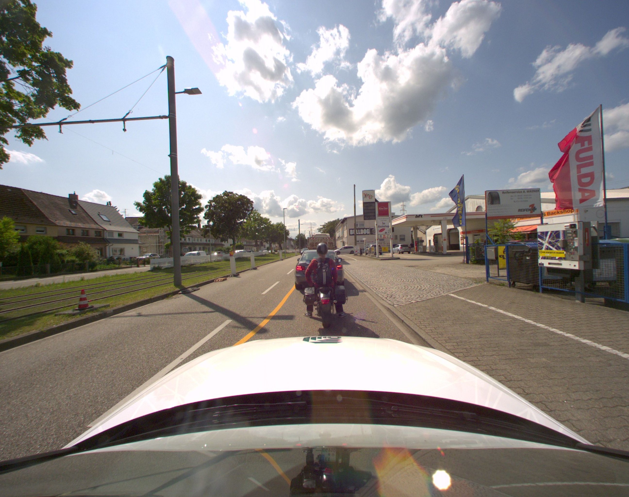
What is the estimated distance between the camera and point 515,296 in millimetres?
5892

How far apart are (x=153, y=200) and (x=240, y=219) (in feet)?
58.6

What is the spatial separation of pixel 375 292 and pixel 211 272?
1451 centimetres

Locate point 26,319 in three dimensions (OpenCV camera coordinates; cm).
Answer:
(-731, 179, 588)

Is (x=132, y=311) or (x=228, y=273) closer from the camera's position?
(x=132, y=311)

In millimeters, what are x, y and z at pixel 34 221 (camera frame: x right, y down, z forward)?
(-33792, -3024, 27919)

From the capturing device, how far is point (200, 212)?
2606 centimetres

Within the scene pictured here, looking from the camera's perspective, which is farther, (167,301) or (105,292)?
(105,292)

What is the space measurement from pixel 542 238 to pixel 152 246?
58.0 metres

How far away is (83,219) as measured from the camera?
35.1 m

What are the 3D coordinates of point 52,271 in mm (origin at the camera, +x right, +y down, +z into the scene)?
(-23229, 2111, 20531)

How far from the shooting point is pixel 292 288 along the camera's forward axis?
8.85 m

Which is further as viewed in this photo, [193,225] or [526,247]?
[193,225]

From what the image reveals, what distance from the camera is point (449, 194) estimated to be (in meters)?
17.1

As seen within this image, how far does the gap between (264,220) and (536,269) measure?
184 feet

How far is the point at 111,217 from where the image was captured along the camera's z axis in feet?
134

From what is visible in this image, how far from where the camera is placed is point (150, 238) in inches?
1897

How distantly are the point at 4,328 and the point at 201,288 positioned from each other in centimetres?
540

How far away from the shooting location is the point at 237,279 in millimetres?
12611

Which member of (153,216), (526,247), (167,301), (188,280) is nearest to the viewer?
(526,247)

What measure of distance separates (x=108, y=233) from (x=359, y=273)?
4302 centimetres

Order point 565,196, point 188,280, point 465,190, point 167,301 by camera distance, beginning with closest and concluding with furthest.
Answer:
point 167,301 → point 565,196 → point 188,280 → point 465,190

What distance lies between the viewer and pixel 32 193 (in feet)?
101
